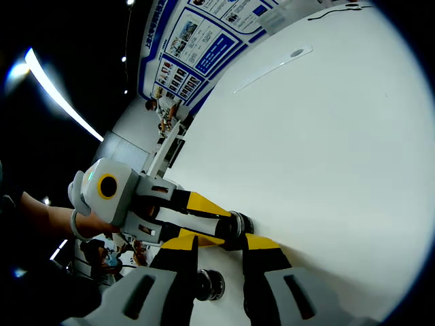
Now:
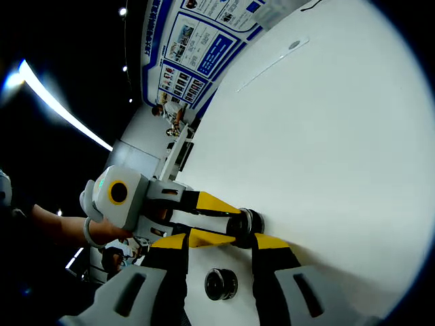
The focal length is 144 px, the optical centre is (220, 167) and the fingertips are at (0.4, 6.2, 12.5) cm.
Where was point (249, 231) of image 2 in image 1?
[239, 234]
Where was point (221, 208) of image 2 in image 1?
[212, 210]
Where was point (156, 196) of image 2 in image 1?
[146, 193]
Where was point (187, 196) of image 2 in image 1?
[178, 195]
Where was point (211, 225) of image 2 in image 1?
[199, 226]
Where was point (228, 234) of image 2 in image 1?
[217, 236]
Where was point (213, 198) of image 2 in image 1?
[204, 199]
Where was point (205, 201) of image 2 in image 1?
[196, 201]
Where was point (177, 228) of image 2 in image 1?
[166, 227]
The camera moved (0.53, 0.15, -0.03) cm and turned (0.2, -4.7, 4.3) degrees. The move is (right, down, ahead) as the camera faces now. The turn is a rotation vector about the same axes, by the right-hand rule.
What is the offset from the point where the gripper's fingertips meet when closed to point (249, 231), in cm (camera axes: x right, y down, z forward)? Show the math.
In image 1: (239, 234)
Lens distortion: small
Without the rotation = (239, 234) rotated by (-0.2, 4.7, -4.3) degrees = (256, 234)
Disparity in x = 256 - 249 = 7 px, too small to triangulate
Depth ~ 12.2 cm
Right of the camera ~ 2.7 cm
Down from the camera ~ 5.9 cm
Offset = (right, down, depth) - fingertips = (2.7, 5.9, 12.2) - (0.4, 6.2, 12.5) = (2.3, -0.3, -0.3) cm
Between the fingers? maybe
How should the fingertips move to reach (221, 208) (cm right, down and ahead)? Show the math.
In image 1: (212, 210)
Lens distortion: small
Without the rotation = (212, 210) rotated by (-0.2, 4.7, -4.3) degrees = (227, 211)
Disparity in x = 227 - 221 = 6 px, too small to triangulate
Depth ~ 14.0 cm
Right of the camera = (x - centre x) * depth / focal length = (221 - 220) * 14.0 / 144 = 0.1 cm
Down from the camera = (y - centre y) * depth / focal length = (208 - 167) * 14.0 / 144 = 4.0 cm
Offset = (right, down, depth) - fingertips = (0.1, 4.0, 14.0) - (0.4, 6.2, 12.5) = (-0.3, -2.2, 1.5) cm
Between the fingers? no
